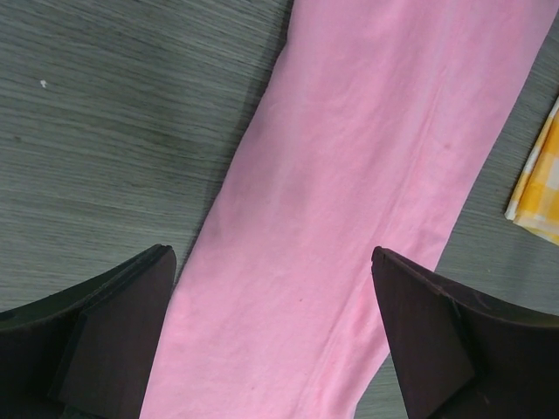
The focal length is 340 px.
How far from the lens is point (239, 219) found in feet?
0.685

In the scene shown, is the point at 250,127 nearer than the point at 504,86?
Yes

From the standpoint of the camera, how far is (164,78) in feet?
0.582

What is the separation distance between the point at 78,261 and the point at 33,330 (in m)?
0.141

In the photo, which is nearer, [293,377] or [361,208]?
[361,208]

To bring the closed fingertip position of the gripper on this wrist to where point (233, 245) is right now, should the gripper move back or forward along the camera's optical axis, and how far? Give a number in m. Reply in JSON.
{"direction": "forward", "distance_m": 0.063}

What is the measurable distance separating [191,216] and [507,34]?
24.9 centimetres

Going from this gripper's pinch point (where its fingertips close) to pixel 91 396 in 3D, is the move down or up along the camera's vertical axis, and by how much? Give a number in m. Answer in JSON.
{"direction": "down", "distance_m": 0.027}

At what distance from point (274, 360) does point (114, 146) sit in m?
0.180

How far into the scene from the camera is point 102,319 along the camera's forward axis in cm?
8.7

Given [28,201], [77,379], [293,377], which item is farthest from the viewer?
[293,377]

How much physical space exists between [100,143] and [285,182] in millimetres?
104

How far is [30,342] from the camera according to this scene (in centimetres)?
6.2

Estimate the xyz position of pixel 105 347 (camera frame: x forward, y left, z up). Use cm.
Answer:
(8.9, 4.6, -3.6)

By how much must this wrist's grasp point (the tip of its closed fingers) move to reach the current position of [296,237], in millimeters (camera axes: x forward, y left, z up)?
(76, -14, 1)

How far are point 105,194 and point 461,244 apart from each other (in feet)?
0.908

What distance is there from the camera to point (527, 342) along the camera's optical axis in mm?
58

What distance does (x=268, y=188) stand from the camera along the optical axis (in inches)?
8.25

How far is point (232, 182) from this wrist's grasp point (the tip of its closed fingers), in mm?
69

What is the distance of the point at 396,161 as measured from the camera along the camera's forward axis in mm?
236

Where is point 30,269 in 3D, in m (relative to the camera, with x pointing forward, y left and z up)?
(0.180, 0.133, -0.031)

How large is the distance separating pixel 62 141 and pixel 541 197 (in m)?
0.354

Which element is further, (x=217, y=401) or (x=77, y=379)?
(x=217, y=401)

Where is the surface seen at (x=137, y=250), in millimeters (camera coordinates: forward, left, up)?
(197, 82, -22)

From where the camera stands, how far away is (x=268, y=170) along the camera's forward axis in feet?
0.679

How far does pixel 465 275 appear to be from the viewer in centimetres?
30.8

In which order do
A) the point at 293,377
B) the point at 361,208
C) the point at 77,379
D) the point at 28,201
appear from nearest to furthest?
the point at 77,379, the point at 28,201, the point at 361,208, the point at 293,377
